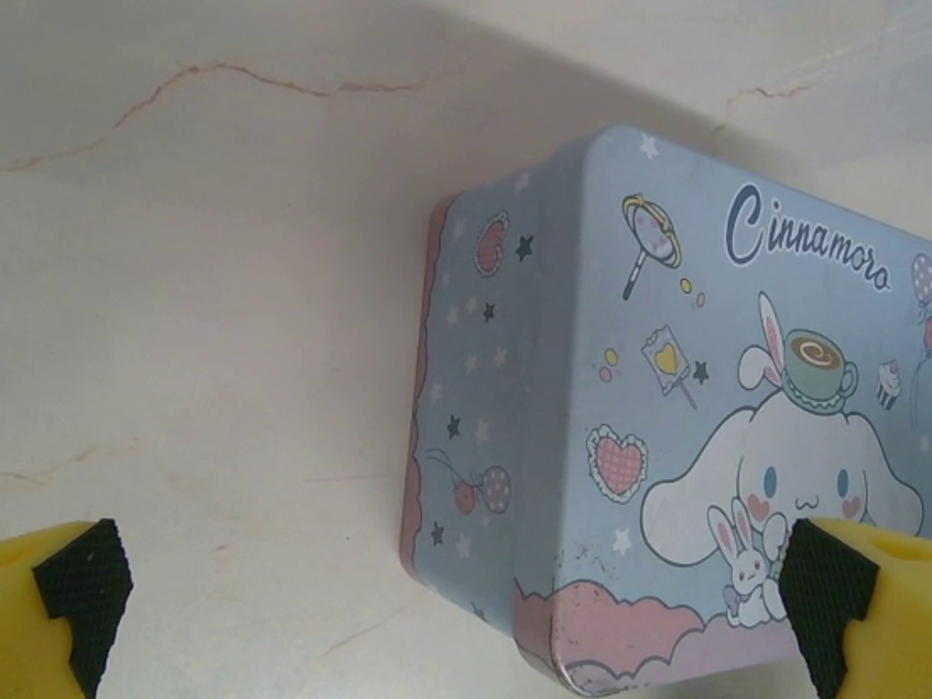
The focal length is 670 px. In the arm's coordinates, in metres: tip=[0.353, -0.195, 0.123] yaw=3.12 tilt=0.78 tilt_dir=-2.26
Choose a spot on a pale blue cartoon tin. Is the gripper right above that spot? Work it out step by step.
Pale blue cartoon tin: pixel (682, 357)
Spot straight below the gripper: (254, 471)
Offset right in the picture ~ 0.083 m
Offset up in the picture ~ 0.029 m
Picture right, in the arm's axes = (cos(yaw), sin(yaw)) = (cos(3.12), sin(3.12)) = (-1.000, 0.022)
Picture up, in the arm's axes = (-sin(yaw), cos(yaw)) = (-0.022, -1.000)
Move = offset right * picture right + offset up * picture up = 0.083 * (-1.000, 0.022) + 0.029 * (-0.022, -1.000) = (-0.084, -0.027) m
Target = tip + move = (0.353, -0.195) + (-0.084, -0.027) = (0.269, -0.222) m
Distance to move = sqrt((-0.084)**2 + (-0.027)**2) = 0.088 m
Lined up (within 0.02 m)? 0.088 >= 0.02, so no
